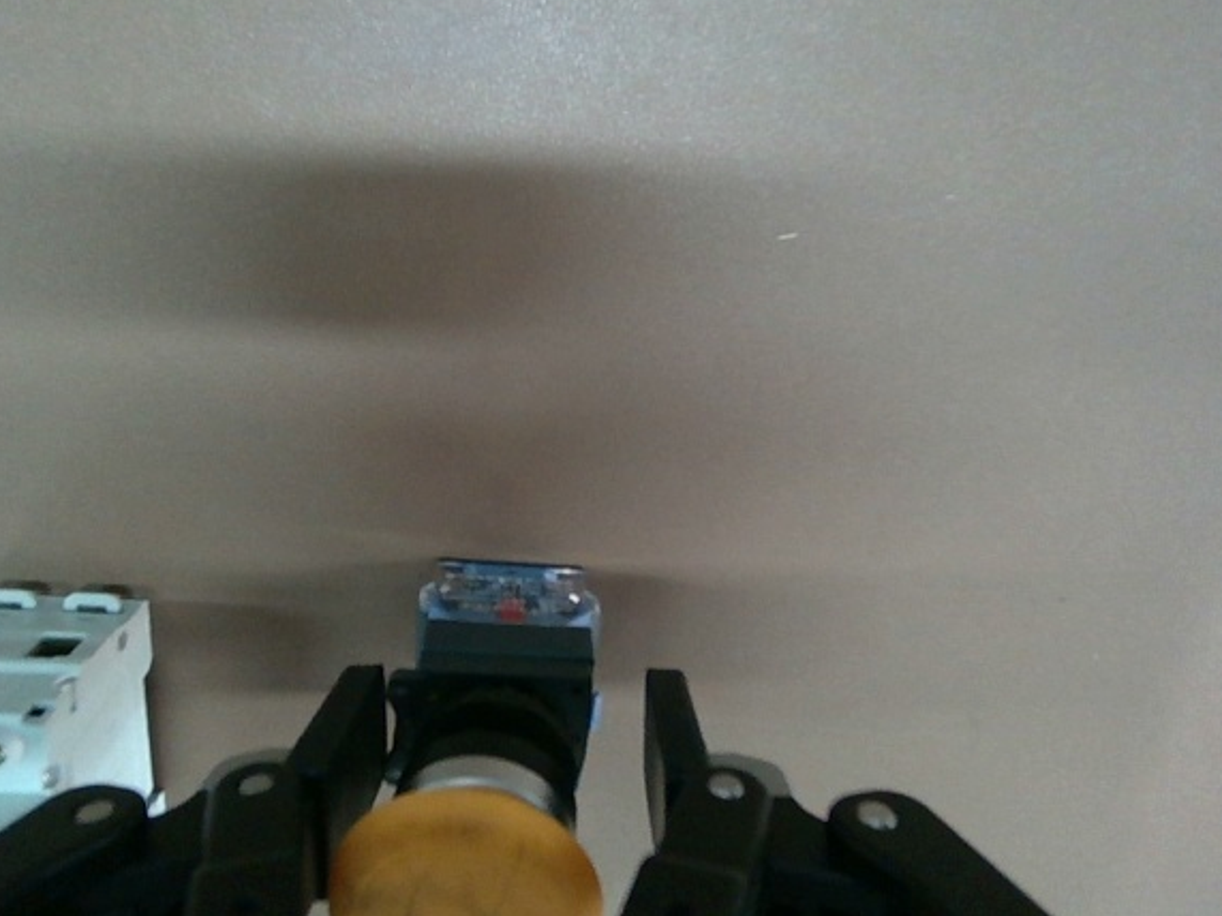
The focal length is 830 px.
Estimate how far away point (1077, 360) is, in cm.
17.8
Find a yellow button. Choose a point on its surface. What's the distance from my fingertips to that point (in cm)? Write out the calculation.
Where the fingertips would meet: pixel (520, 715), depth: about 16.4 cm
Yellow button: pixel (467, 872), depth: about 10.7 cm
Ahead = object depth - fingertip depth = 10.7 - 16.4 = -5.7 cm
Right of the fingertips: about -0.3 cm
Down from the fingertips: about 0.0 cm
Total distance = sqrt(ahead^2 + right^2 + down^2) = sqrt((-5.7)^2 + (-0.3)^2 + 0.0^2) = 5.7 cm
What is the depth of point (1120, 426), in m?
0.18
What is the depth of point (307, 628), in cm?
18.5
